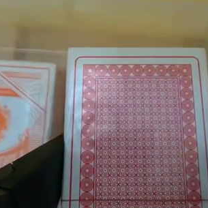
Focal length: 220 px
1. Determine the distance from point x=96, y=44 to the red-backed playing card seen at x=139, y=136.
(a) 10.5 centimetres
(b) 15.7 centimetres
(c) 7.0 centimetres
c
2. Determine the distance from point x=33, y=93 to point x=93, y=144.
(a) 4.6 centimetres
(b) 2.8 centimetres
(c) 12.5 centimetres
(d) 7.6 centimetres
a
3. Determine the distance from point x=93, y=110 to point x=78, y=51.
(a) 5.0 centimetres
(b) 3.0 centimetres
b
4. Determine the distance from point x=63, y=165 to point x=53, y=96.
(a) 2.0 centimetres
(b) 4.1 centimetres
b
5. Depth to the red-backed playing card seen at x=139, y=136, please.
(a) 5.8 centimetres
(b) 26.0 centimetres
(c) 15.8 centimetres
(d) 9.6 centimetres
d
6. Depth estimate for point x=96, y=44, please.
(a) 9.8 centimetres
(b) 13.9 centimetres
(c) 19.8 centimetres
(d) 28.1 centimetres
b
